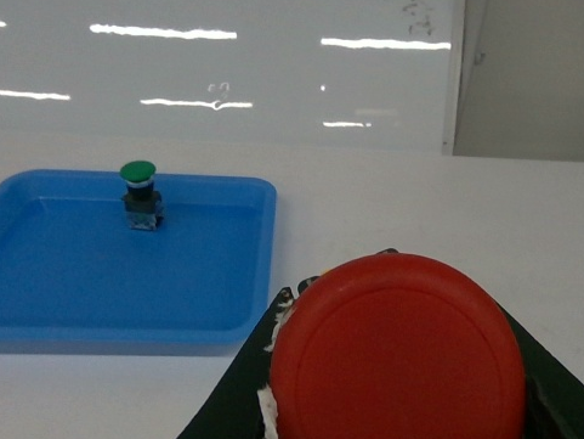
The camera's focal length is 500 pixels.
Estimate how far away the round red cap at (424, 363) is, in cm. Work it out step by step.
Actual size ≈ 3.5 cm
Edges: (272, 363), (521, 363)
Size in the image = 521 - 272 = 249 px
Depth = focal length × actual size / size in the image = 500 × 3.5 / 249 = 7.0 cm
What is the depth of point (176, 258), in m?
0.532
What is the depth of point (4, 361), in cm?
42.2
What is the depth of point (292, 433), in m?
0.065
